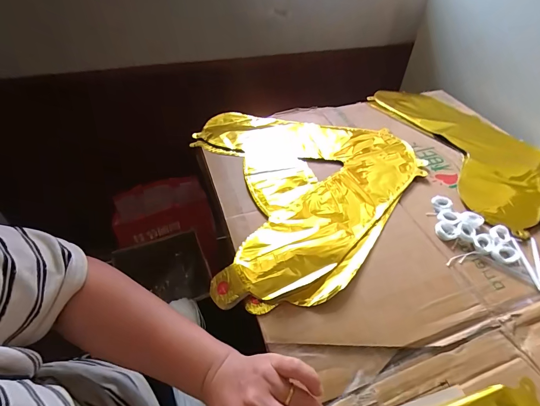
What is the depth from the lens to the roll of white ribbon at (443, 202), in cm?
46.2
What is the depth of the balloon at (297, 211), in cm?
50.0
